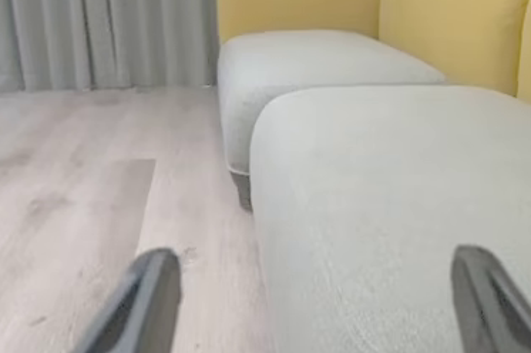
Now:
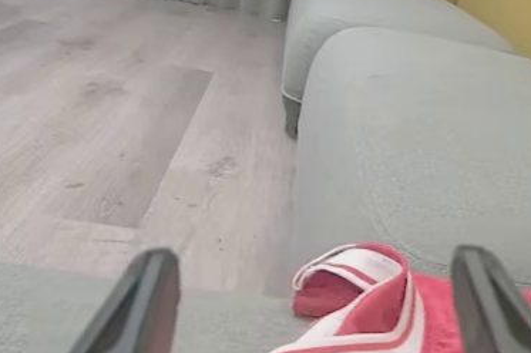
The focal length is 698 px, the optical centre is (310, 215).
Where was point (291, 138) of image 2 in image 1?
[247, 214]
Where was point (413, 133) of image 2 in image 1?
[369, 216]
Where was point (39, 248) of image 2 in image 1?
out of view
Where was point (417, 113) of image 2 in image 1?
[369, 190]
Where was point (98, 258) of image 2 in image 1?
out of view
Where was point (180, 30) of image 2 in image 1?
[113, 120]
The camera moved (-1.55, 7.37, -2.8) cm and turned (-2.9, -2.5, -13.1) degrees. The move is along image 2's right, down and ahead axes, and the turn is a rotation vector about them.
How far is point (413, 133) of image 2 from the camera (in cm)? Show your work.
Same point in image 1: (369, 216)
Lens distortion: small
With the camera's turn undone = (369, 216) rotated by (2.9, 2.5, 13.1) degrees = (402, 198)
Shift in y = 198 - 133 = 65 px
Pixels from centre = 198 - 215 = -17 px
Depth = (focal length * move down - pixels from centre * move ahead) / shift = (698 * 7.37 - (-17) * (-2.8)) / 65 = (5144.26 - 47.6) / 65 = 5096.66 / 65 = 78.4 cm
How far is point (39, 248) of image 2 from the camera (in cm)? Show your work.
Same point in image 1: out of view, so can't triangulate
Depth by eye ≈ 107.4 cm
